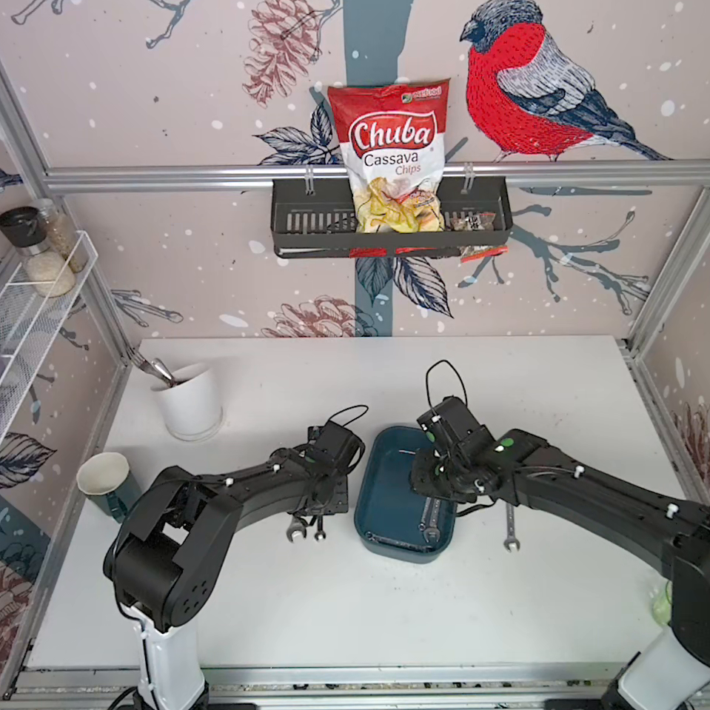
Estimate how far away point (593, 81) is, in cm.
86.6
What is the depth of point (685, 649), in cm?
49.7
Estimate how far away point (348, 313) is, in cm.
123.6
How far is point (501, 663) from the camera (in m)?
0.835
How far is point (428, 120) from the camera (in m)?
0.816
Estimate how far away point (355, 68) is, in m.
0.852
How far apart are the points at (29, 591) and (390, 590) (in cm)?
61.9
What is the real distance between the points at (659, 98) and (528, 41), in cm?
24.9
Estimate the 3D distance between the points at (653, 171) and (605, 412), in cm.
46.4
